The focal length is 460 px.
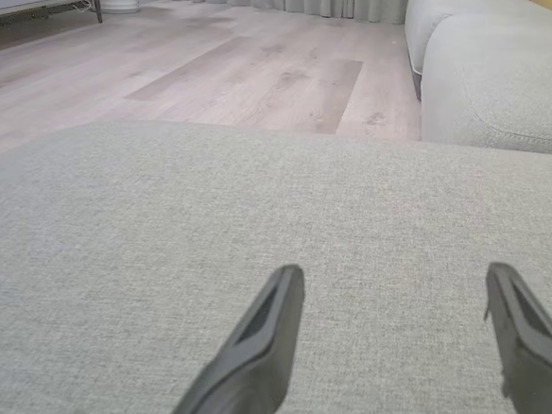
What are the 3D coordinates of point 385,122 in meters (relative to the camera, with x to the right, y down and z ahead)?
(0.363, -0.285, 1.543)

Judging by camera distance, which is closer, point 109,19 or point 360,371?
point 360,371

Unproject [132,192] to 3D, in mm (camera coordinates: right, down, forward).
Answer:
(-88, -8, 327)

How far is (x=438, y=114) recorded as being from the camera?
87.8 cm

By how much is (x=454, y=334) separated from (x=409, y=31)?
223.8cm

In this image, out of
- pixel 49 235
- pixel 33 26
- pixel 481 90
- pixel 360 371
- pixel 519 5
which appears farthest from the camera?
pixel 33 26

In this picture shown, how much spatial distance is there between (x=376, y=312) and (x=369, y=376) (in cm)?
3.6

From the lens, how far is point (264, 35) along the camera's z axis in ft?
9.077

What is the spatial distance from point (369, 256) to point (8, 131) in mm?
1437

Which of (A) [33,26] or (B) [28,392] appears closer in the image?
(B) [28,392]

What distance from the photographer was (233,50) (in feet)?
7.825

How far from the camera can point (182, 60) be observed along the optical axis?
2.204m

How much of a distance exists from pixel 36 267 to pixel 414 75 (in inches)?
73.10

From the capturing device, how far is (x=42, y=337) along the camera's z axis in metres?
0.216

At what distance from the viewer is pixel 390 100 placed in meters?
1.752

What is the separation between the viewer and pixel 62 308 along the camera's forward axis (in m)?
0.231

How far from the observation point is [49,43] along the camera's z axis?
243.2 cm

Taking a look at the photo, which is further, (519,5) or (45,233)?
(519,5)

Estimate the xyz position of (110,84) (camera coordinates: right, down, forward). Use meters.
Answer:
(-0.567, -0.429, 1.856)

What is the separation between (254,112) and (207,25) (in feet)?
5.071

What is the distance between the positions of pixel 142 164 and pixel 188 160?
31 mm

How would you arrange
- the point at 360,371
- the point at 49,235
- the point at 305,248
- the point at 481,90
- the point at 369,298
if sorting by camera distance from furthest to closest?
1. the point at 481,90
2. the point at 49,235
3. the point at 305,248
4. the point at 369,298
5. the point at 360,371

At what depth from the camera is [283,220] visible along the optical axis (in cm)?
28.1
